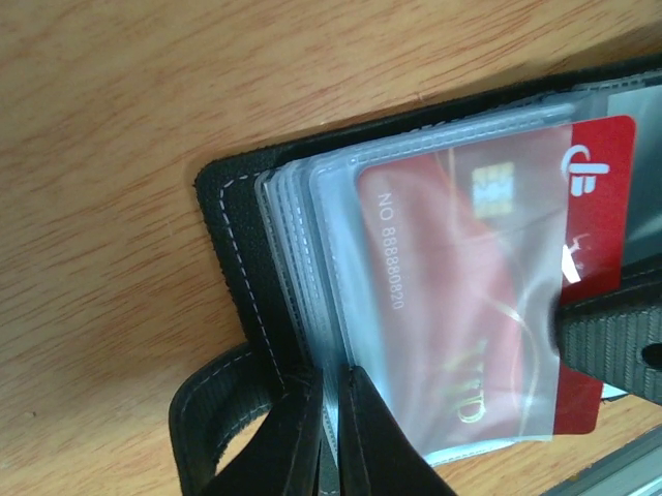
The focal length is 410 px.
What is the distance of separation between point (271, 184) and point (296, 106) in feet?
0.05

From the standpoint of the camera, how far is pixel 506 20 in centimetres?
7.8

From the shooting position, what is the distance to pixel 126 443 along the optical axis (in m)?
0.09

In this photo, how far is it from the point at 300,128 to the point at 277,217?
1.7 centimetres

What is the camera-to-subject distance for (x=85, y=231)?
0.236 ft

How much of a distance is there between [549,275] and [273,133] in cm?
6.8

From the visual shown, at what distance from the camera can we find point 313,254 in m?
0.08

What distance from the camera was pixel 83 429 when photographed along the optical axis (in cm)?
8.8

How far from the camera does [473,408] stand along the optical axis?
10.6cm

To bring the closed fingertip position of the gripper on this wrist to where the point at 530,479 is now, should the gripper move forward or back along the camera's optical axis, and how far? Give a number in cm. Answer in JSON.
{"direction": "forward", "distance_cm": 6.0}

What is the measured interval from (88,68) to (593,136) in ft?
0.29

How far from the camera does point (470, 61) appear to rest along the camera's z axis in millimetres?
79

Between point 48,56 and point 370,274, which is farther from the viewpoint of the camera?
point 370,274

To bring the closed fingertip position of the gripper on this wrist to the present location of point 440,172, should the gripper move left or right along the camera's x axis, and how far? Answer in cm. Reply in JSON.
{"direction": "right", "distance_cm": 2.0}

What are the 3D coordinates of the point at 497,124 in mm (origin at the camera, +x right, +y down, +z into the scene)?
(31, -22, 75)

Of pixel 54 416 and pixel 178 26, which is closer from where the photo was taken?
pixel 178 26

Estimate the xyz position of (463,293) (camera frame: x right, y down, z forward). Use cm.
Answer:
(3.0, 1.1, 8.9)

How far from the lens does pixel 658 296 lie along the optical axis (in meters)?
0.08

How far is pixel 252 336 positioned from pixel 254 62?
0.180ft

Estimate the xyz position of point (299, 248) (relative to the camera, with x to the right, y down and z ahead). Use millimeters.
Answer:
(-5, 1, 79)

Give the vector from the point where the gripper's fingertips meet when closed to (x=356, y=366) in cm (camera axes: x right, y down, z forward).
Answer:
(0.6, -0.6, -0.3)

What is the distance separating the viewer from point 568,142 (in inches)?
3.00

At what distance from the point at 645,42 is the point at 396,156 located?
67 mm

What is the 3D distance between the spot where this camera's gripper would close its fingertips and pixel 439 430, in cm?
3.5
